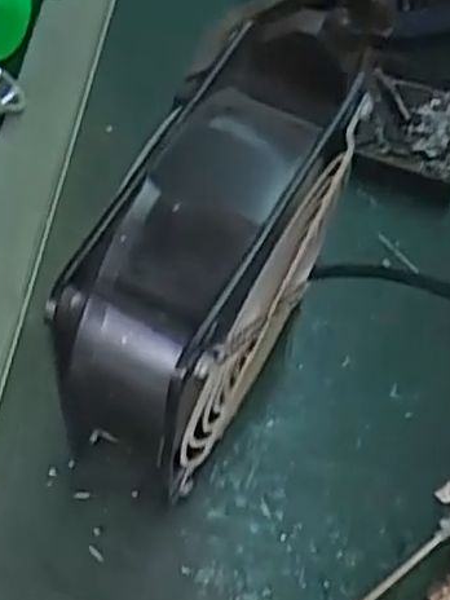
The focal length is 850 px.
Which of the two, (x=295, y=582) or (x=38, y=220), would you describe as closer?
(x=295, y=582)

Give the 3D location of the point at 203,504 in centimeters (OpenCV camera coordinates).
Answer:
(-1.0, 9.5, 38.3)

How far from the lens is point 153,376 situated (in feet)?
1.047

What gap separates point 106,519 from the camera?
37.2 cm

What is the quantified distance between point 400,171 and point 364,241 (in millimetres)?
40

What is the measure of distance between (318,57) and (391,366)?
150 millimetres

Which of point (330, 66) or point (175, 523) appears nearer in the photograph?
point (175, 523)

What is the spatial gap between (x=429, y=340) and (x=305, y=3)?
0.174m

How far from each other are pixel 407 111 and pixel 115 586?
29.7cm

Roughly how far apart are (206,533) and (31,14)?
28.4 cm

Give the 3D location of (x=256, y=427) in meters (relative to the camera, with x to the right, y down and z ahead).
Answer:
(0.015, 0.062, 0.406)

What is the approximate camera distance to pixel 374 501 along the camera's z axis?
392 millimetres

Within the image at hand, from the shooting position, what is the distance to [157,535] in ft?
1.220

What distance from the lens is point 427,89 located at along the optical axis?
490 millimetres

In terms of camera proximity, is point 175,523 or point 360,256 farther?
point 360,256

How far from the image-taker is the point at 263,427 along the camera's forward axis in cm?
40.7

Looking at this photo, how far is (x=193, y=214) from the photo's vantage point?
0.938 feet

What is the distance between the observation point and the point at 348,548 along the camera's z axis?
37.8 cm

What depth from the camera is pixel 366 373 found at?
0.427 meters

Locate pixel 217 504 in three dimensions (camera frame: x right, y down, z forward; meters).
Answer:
(-0.003, 0.095, 0.384)

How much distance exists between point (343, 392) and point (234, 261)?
164 millimetres
